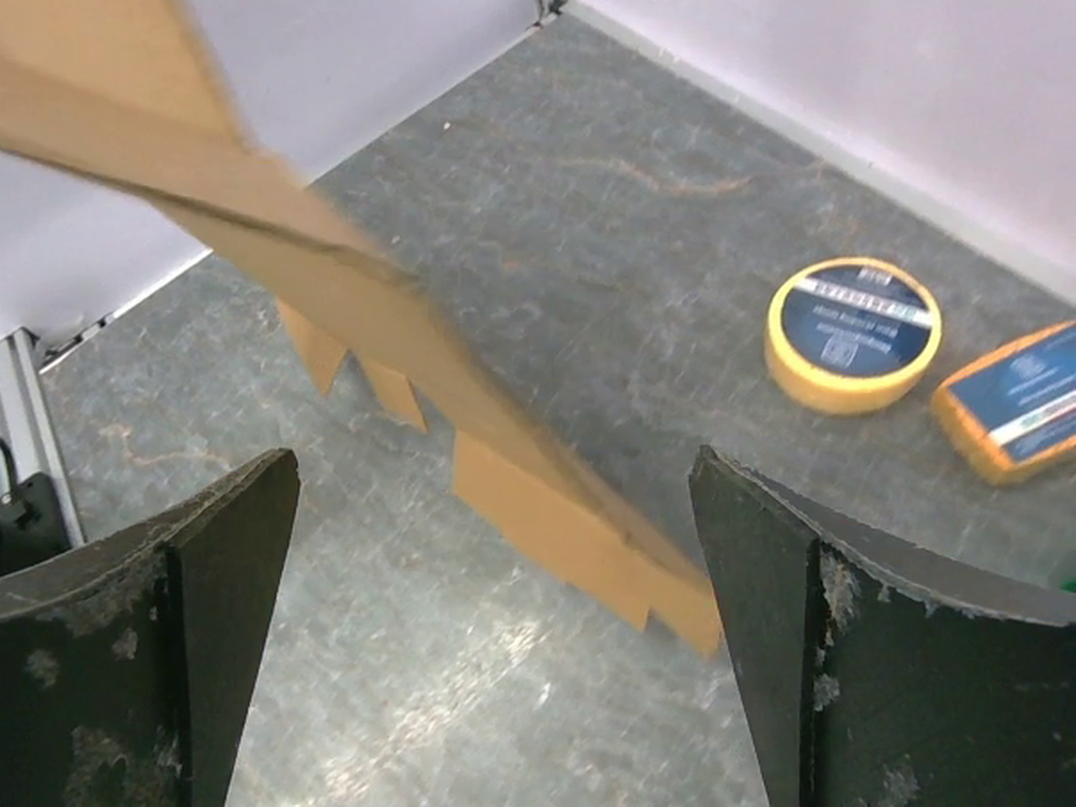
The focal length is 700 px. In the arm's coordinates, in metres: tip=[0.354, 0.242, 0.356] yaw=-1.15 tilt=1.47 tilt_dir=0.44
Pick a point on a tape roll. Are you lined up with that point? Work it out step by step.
Tape roll: pixel (852, 334)
Spot straight below the gripper: (617, 703)
Error right in the picture ≈ 0.183 m
Error up in the picture ≈ 0.211 m
Picture right, in the arm's axes = (cos(yaw), sin(yaw)) = (cos(-1.15), sin(-1.15)) = (0.408, -0.913)
Picture up, in the arm's axes = (-sin(yaw), cos(yaw)) = (0.913, 0.408)
Move = error right * picture right + error up * picture up = 0.183 * (0.408, -0.913) + 0.211 * (0.913, 0.408) = (0.267, -0.081) m
Target = tip + move = (0.354, 0.242) + (0.267, -0.081) = (0.621, 0.161) m
Length of the move = sqrt(0.267^2 + (-0.081)^2) = 0.279 m
Lined up (within 0.02 m)? 0.279 >= 0.02, so no
